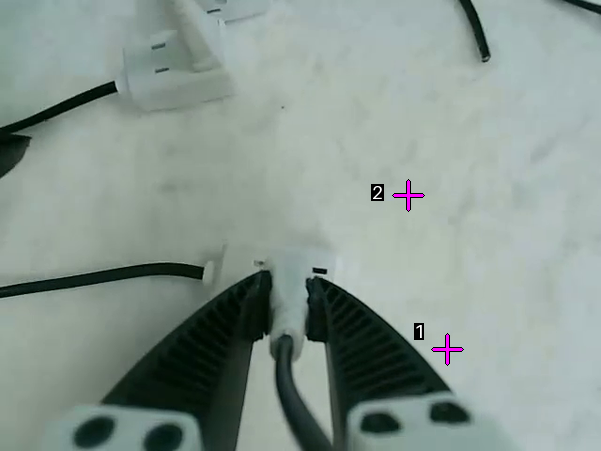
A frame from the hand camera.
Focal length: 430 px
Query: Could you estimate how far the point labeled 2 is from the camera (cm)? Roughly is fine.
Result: 19 centimetres
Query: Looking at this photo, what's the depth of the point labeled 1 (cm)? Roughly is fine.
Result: 18 centimetres
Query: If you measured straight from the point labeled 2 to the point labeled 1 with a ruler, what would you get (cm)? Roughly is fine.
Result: 7 centimetres
